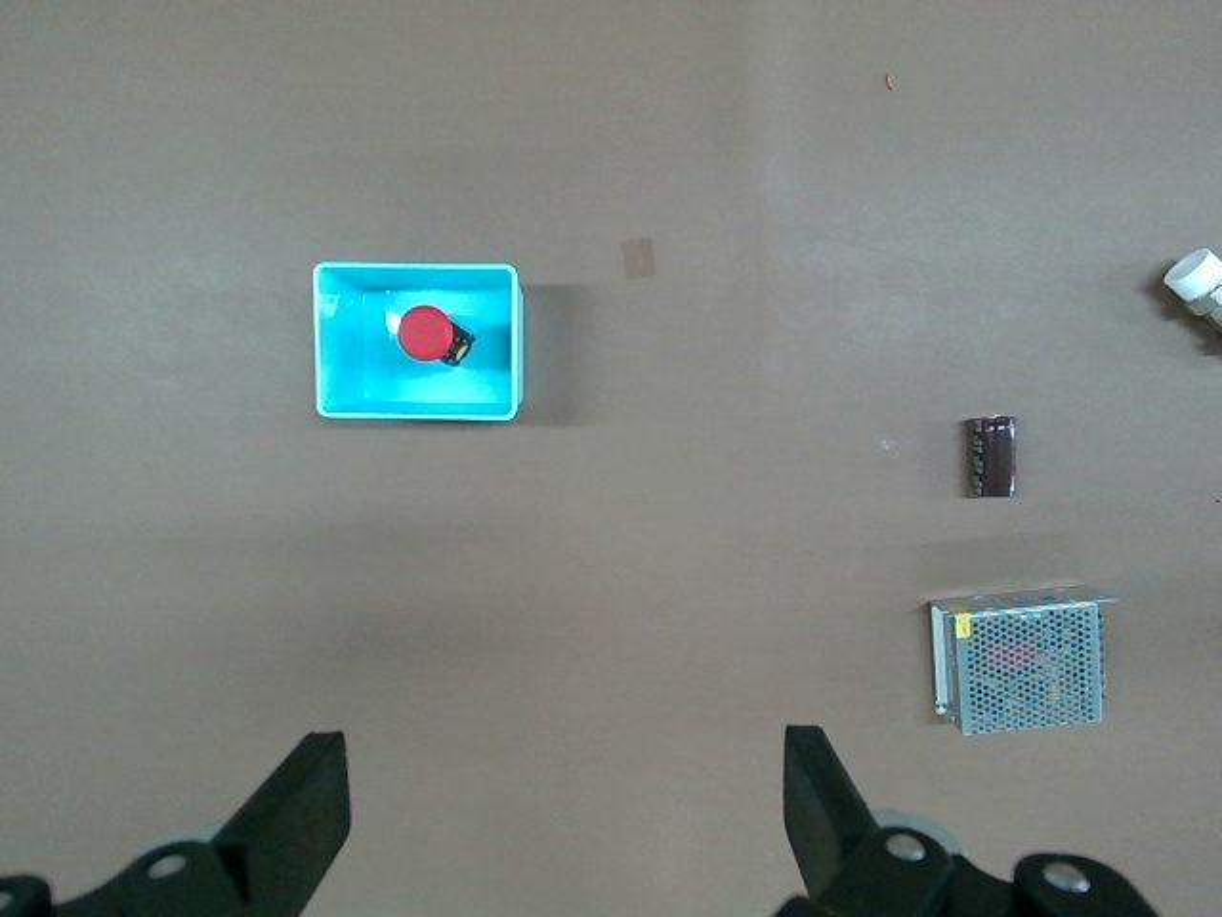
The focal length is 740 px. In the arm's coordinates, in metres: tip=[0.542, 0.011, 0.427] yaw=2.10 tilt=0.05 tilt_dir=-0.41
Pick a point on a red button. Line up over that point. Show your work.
Red button: pixel (426, 329)
Where the gripper would land: (627, 479)
Offset right in the picture: about -0.134 m
Offset up in the picture: about 0.118 m
Picture right, in the arm's axes = (cos(yaw), sin(yaw)) = (cos(2.10), sin(2.10)) = (-0.505, 0.863)
Picture up, in the arm's axes = (-sin(yaw), cos(yaw)) = (-0.863, -0.505)
Move = offset right * picture right + offset up * picture up = -0.134 * (-0.505, 0.863) + 0.118 * (-0.863, -0.505) = (-0.034, -0.175) m
Goal = tip + move = (0.542, 0.011) + (-0.034, -0.175) = (0.508, -0.164) m
Distance to move = sqrt((-0.034)^2 + (-0.175)^2) = 0.178 m
Lined up to begin with (within 0.02 m)? 0.178 >= 0.02, so no
